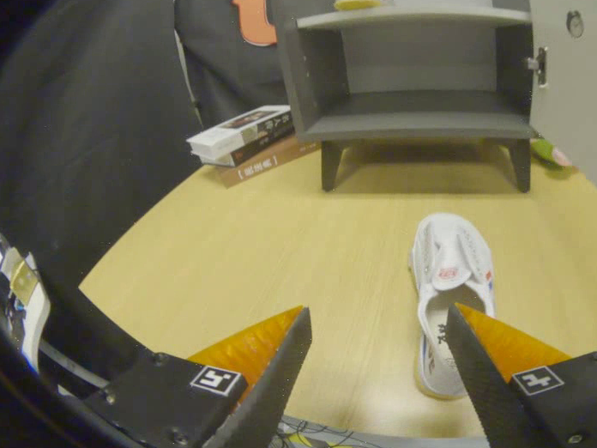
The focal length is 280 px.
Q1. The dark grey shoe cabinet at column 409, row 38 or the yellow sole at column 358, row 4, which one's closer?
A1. the yellow sole

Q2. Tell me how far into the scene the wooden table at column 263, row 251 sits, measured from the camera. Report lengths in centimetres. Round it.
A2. around 38 cm

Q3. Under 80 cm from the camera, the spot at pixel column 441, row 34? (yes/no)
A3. yes

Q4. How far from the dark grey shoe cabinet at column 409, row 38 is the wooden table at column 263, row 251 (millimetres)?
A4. around 559 mm

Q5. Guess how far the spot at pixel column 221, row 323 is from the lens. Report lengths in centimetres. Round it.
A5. around 28 cm

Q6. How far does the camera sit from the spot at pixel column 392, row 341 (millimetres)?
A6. around 219 mm

